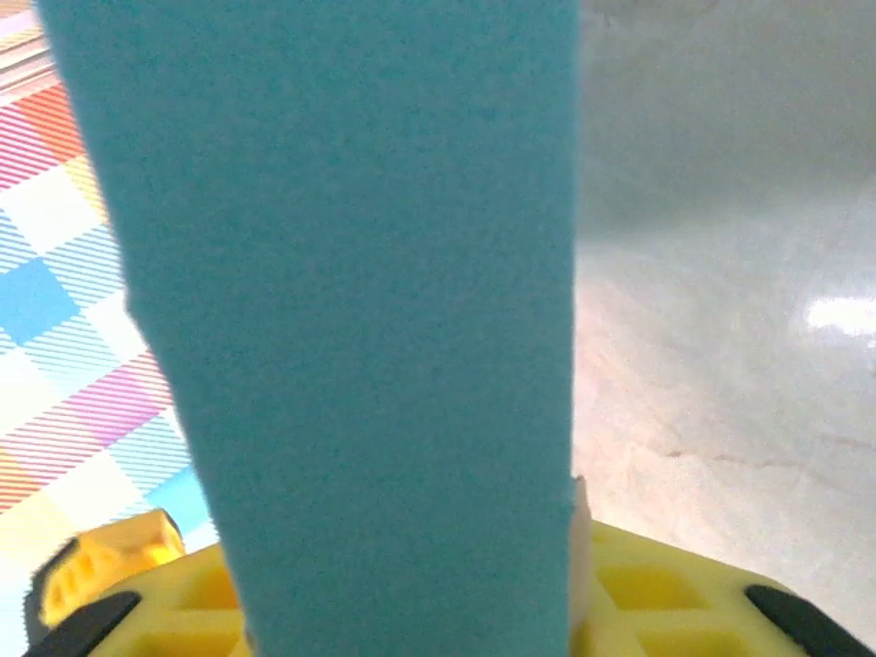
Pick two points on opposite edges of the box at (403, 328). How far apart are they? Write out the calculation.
True size ≈ 3.7 cm
Edge pixels: (140, 328), (571, 328)
Size in the image = 571 - 140 = 431 px
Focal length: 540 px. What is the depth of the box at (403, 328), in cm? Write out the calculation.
Distance from the camera = focal length · true size / size in the image = 540 · 3.7 / 431 = 4.6 cm
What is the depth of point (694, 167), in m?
0.112
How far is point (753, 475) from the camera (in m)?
0.154
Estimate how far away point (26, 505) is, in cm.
71.6
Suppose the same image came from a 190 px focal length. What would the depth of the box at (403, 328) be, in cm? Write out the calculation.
Distance from the camera = focal length · true size / size in the image = 190 · 3.7 / 431 = 1.6 cm
